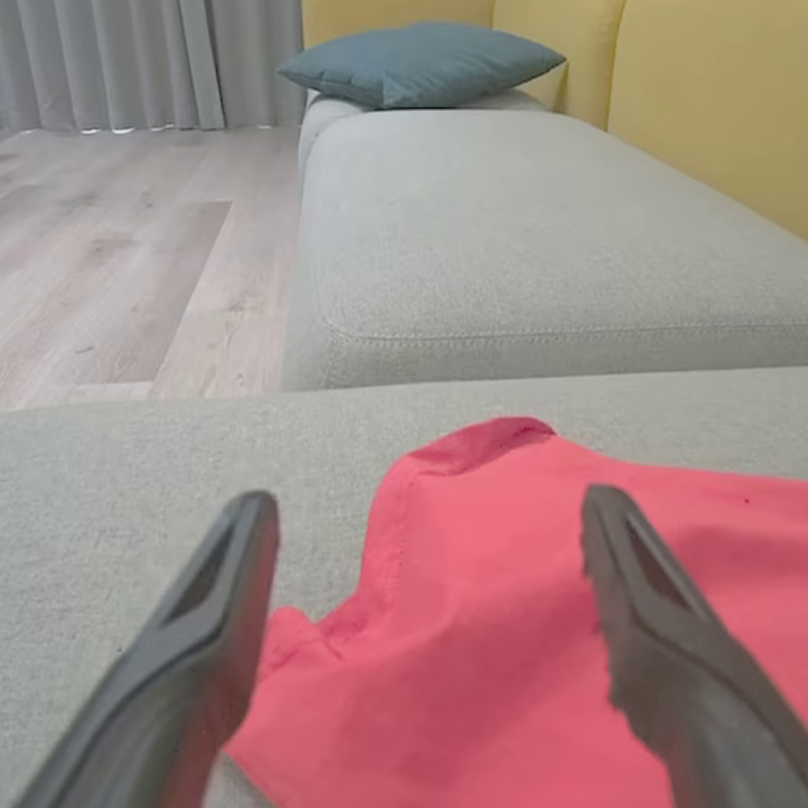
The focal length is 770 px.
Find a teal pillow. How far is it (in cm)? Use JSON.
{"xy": [434, 62], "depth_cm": 161.6}
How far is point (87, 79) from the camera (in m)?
3.384
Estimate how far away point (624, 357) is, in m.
0.644
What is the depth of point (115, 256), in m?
1.886
